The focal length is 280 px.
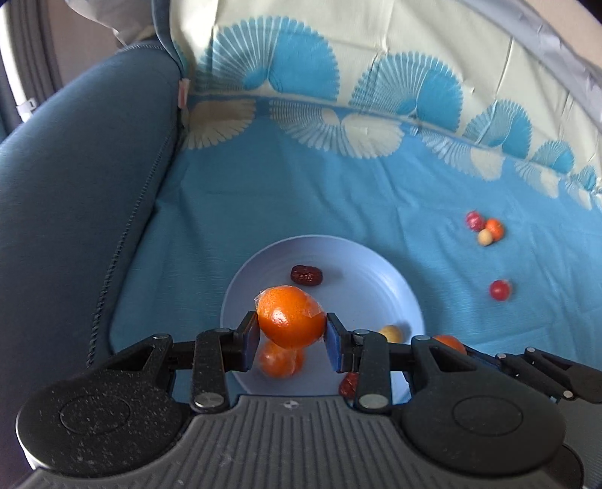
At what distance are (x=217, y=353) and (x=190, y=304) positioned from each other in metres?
0.202

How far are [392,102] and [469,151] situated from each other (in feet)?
0.727

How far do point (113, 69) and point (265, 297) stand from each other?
16.41 inches

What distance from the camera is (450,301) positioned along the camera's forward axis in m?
0.310

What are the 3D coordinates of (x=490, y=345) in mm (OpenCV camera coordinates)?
(248, 119, 273)

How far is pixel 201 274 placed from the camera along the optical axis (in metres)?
0.290

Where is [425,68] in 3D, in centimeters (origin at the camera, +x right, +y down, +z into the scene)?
(27.1, -37.2, 43.4)

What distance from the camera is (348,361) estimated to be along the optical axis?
10.2cm

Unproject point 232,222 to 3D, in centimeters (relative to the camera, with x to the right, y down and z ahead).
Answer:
(-7.5, -3.5, 33.9)

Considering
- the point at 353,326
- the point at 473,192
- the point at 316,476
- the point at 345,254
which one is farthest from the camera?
the point at 473,192

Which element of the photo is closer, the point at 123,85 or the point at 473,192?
the point at 123,85

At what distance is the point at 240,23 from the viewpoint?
363 mm

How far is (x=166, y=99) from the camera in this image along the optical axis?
368 millimetres

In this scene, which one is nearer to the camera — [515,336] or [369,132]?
[515,336]

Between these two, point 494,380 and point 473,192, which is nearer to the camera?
point 494,380

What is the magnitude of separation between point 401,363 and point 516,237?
485 mm

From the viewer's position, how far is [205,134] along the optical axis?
1.494 ft

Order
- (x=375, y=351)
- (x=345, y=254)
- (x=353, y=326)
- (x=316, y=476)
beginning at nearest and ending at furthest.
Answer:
(x=316, y=476), (x=375, y=351), (x=353, y=326), (x=345, y=254)

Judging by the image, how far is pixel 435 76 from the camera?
445mm

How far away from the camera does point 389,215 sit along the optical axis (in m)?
0.385

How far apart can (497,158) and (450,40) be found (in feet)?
1.049

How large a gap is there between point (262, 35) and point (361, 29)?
0.182m

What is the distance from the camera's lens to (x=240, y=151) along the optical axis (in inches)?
16.99
